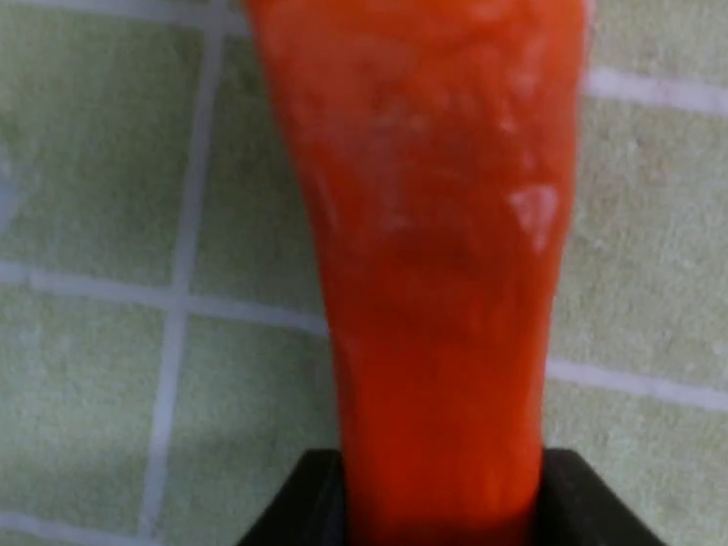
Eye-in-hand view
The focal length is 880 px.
> depth from camera for the spot at pixel (455, 524)
I need it in millimetres. Leave out the unit.
98
> Work out how far the spot at pixel (104, 59) is from the camera's viewpoint. I need it in millimetres. Leave out the unit.
126
> How far is the spot at pixel (301, 318) from where the picture was taken? I need it in millimetres. Leave out the unit.
128
> For this image, is the spot at pixel (602, 383) less than 250 mm away from the camera? (Y/N)
Y
> Compute the depth of the spot at pixel (599, 82) in camera coordinates. I need it in millimetres. Leave out the unit.
118
> Check whether the distance from the camera to the spot at pixel (573, 433) exceeds 50 mm. (Y/N)
Y
> what depth is the spot at pixel (675, 271) at
I need it in millimetres. Leave out the unit.
119
